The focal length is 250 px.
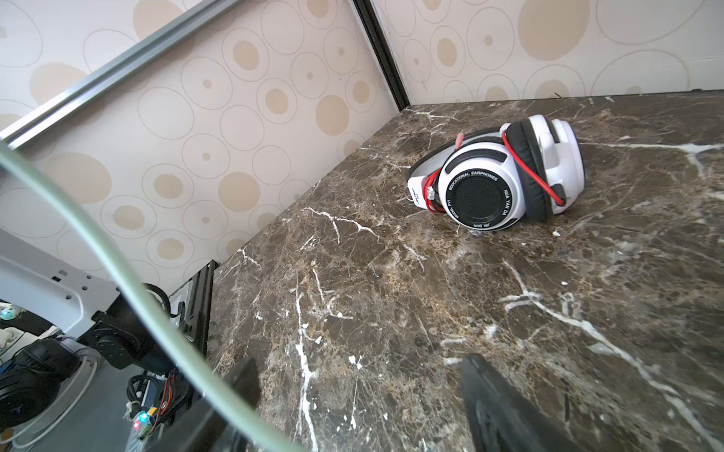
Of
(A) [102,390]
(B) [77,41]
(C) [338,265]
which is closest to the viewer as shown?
(C) [338,265]

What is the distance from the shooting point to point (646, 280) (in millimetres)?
200

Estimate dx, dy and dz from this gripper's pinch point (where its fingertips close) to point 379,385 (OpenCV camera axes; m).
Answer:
(0.018, 0.101, 0.156)

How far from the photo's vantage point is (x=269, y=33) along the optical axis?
24.45 inches

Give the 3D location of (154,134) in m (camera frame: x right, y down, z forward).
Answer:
(-0.477, -0.191, 0.583)

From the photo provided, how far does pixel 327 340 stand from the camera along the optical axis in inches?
12.61

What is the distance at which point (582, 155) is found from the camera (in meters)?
0.312

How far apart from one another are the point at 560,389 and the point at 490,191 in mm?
164

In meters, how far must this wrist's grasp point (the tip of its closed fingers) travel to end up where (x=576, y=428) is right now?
0.177

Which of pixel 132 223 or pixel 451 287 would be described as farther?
pixel 132 223

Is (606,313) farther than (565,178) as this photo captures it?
No

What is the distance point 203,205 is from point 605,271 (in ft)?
2.559

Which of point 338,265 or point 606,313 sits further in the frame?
point 338,265

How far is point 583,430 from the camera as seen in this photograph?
0.538 feet

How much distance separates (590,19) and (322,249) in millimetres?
520

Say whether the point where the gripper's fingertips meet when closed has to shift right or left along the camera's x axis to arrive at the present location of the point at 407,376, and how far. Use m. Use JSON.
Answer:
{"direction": "right", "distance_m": 0.045}

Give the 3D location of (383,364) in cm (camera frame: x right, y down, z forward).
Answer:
(2.2, 13.7, 26.2)

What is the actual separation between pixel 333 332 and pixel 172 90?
62.1 cm

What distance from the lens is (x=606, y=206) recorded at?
25.5 centimetres

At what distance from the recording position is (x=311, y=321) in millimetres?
358

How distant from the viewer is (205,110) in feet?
2.007

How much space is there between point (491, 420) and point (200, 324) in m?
0.575

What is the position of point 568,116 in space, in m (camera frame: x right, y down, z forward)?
(0.304, -0.146, 0.372)

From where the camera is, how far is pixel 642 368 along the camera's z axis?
0.170 meters

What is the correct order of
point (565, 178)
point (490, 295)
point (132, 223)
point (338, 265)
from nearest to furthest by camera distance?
point (565, 178)
point (490, 295)
point (338, 265)
point (132, 223)

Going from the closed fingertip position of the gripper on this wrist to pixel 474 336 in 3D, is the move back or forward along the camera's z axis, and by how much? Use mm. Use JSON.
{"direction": "forward", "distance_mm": 142}

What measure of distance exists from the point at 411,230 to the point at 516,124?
18.1 cm
